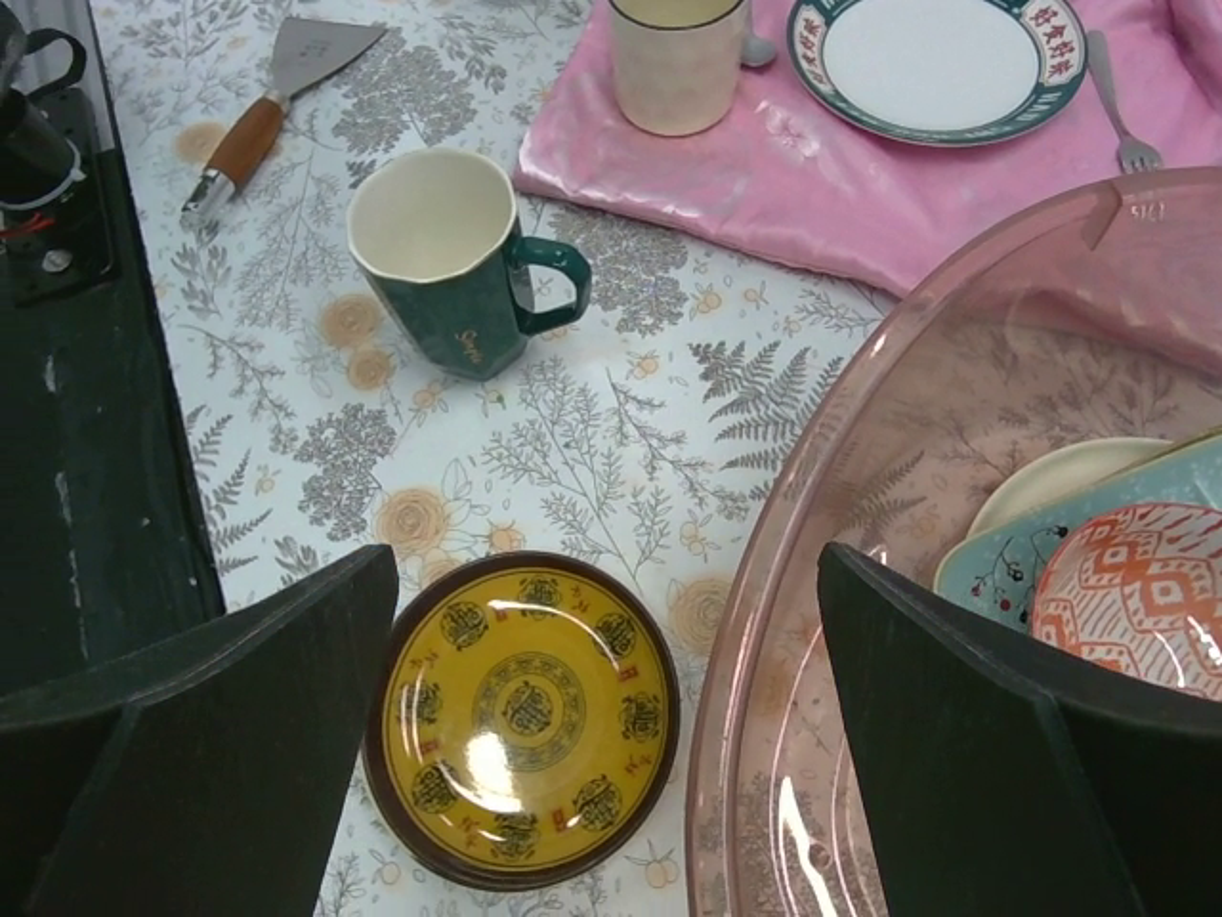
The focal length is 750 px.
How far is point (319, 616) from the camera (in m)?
0.111
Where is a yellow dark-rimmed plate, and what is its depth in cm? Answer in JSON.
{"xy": [524, 734], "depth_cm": 35.6}
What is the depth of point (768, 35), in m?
0.546
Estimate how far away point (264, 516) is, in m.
0.421
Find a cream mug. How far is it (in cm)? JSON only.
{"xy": [676, 48], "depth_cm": 44.8}
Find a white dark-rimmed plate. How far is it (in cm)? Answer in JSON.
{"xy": [919, 71], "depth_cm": 51.8}
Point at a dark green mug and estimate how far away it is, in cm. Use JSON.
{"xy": [440, 243], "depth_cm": 38.1}
